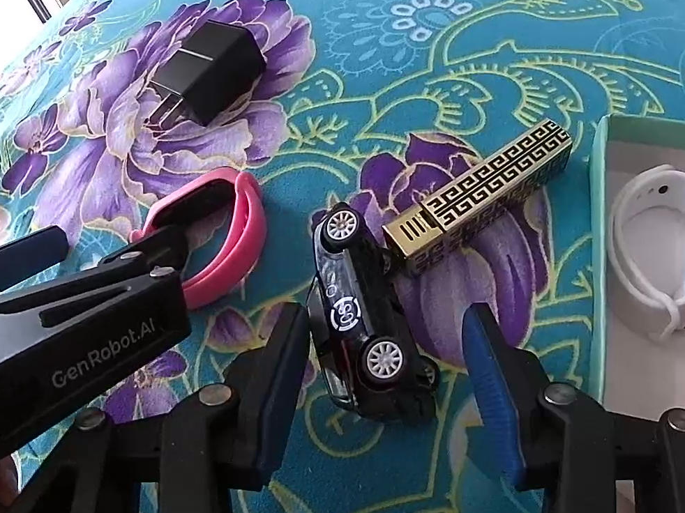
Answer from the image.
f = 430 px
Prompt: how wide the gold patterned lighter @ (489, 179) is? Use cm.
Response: About 1.9 centimeters.

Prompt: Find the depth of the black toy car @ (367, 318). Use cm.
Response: Somewhere near 11.3 centimeters.

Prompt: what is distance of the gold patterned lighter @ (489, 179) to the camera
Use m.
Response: About 0.145 meters from the camera.

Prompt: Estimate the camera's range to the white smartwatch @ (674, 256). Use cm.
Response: Maybe 13.2 centimeters.

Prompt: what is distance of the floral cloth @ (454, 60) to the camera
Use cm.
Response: 20.0 centimeters or so.

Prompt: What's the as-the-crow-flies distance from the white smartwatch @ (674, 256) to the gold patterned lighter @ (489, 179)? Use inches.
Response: Just about 3.1 inches.

